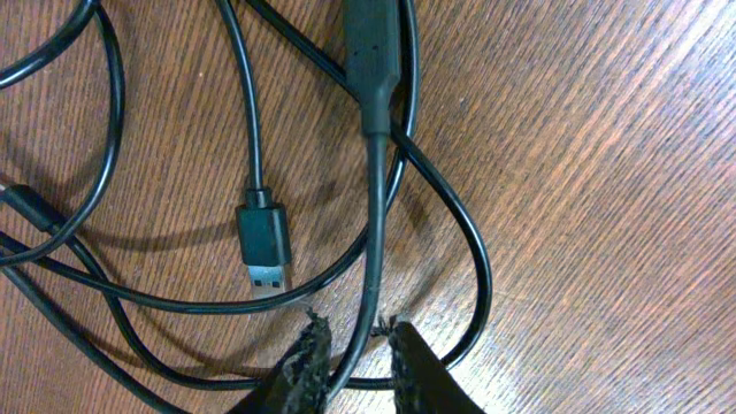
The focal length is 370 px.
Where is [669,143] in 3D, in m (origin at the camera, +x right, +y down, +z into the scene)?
(0.070, -0.015, 0.086)

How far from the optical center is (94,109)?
110 millimetres

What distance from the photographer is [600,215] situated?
0.094 metres

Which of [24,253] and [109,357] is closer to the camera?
[24,253]

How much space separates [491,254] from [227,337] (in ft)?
0.302

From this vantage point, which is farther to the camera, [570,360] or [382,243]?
[570,360]

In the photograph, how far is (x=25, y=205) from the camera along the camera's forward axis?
0.387 ft

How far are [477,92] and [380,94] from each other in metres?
0.025

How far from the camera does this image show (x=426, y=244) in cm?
10.4

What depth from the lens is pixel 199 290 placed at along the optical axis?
124mm

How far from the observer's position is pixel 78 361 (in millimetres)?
145

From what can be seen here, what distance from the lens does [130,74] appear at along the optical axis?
10.4cm

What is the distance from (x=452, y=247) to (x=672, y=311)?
6.0cm

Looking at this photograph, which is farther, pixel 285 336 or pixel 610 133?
pixel 285 336

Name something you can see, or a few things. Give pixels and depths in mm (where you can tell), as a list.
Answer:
- USB plug (263,240): 104 mm
- black cord (374,207)

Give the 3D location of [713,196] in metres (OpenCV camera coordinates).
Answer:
(0.082, -0.003, 0.088)

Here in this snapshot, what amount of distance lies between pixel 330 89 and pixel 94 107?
0.239 ft

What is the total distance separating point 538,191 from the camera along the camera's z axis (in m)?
0.095
